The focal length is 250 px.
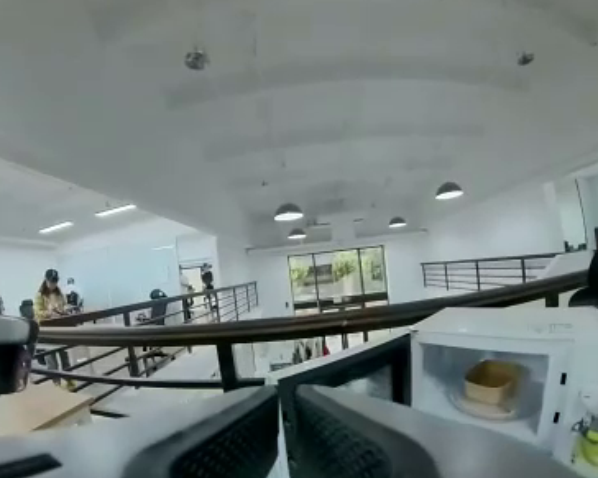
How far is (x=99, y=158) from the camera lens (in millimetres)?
1950

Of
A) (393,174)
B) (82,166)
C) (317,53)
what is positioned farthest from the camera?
(393,174)

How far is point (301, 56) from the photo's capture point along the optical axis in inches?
104.46

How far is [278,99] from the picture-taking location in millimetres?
3369

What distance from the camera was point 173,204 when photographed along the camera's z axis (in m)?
3.387

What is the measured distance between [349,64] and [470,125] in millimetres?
2969

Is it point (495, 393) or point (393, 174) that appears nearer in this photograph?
point (495, 393)

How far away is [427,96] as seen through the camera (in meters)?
3.437

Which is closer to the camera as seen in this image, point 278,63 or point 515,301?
point 515,301

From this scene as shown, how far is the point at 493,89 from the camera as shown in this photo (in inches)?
123.15

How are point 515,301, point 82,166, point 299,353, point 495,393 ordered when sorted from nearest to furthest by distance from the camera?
point 495,393
point 515,301
point 82,166
point 299,353

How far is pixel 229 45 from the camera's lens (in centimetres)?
230.8

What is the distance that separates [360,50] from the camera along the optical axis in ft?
8.543

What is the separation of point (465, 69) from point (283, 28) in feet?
8.445

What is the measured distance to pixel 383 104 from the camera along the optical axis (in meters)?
3.665

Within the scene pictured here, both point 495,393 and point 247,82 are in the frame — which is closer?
point 495,393

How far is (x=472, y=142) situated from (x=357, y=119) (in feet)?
9.311

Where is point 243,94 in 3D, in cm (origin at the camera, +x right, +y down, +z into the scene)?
(-73.8, -200.9, 314.8)

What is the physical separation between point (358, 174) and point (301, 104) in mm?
2889

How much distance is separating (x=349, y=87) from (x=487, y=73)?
2092 millimetres

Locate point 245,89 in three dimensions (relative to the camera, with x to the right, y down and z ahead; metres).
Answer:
(-0.700, -2.034, 3.068)

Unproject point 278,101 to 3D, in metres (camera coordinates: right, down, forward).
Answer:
(-0.285, -2.026, 3.402)

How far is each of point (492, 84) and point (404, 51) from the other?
5.675 feet
